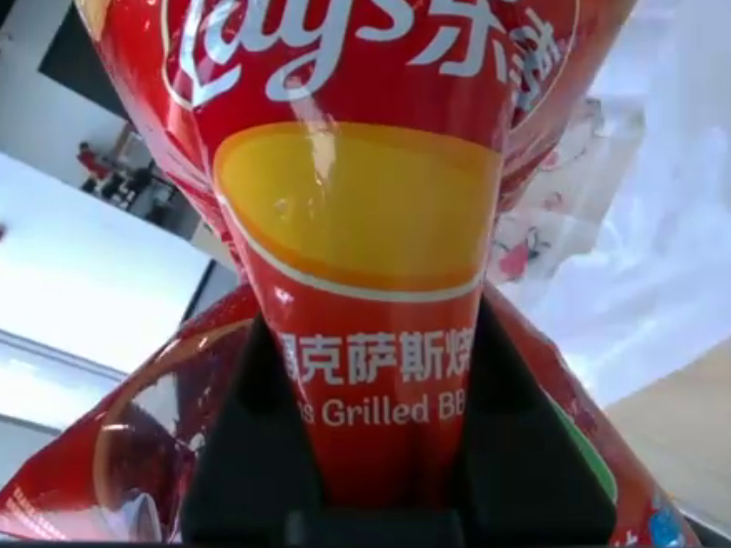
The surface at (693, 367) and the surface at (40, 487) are 32.8 cm apart.
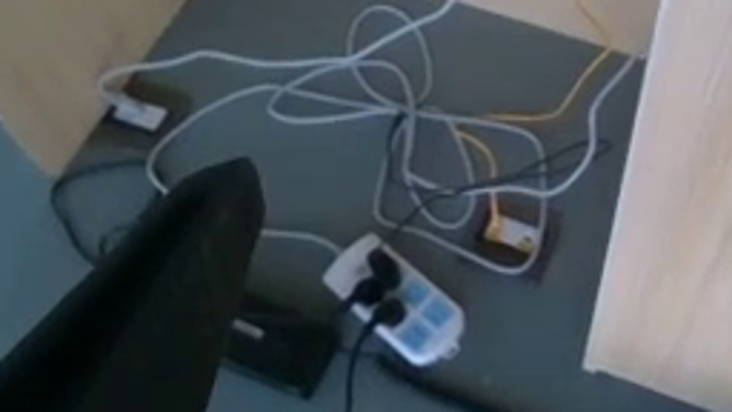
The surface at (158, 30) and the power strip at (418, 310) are 49.7 cm apart.
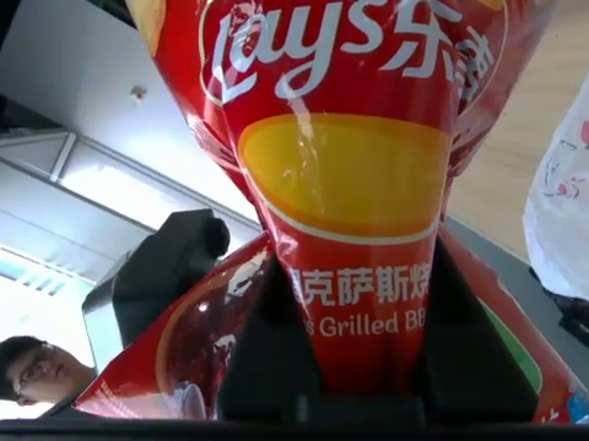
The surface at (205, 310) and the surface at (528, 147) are 59.5 cm apart.
